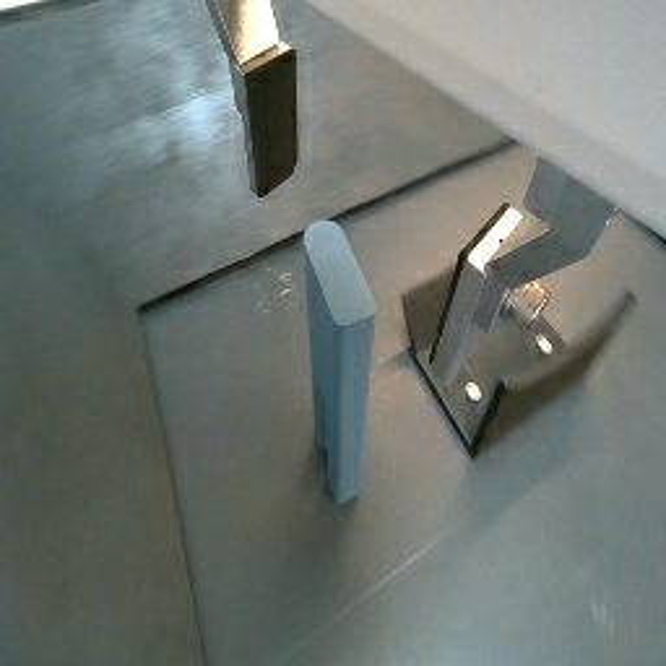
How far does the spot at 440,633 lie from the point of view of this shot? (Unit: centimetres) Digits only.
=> 25.1
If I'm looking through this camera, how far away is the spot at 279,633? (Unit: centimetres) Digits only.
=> 25.3
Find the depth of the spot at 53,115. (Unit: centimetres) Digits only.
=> 34.3
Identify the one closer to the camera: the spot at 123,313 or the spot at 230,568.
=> spot at 230,568
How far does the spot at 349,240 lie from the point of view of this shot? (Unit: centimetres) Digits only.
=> 41.9
